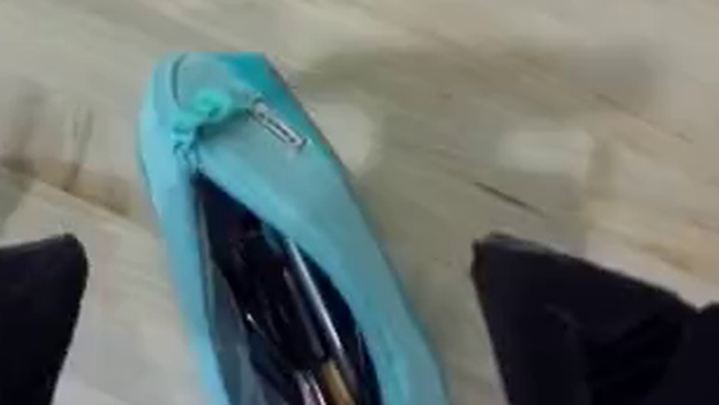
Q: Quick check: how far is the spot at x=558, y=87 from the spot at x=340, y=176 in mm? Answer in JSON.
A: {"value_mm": 121}
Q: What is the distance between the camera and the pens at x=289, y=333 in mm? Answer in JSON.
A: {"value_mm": 416}
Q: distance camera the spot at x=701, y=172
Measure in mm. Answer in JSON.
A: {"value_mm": 449}
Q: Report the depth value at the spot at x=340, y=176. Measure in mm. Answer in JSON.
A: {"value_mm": 420}
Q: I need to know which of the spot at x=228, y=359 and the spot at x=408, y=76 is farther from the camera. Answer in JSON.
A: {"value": "spot at x=408, y=76"}
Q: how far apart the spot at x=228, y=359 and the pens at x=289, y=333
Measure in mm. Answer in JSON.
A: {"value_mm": 57}
